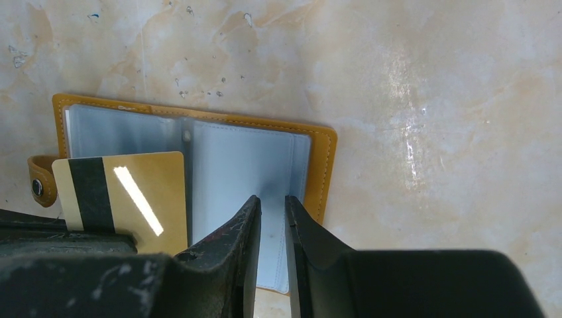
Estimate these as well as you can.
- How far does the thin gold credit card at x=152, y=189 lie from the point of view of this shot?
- That's 5.7 inches.
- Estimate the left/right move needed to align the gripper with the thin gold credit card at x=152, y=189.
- Something like 2.4 inches to the left.
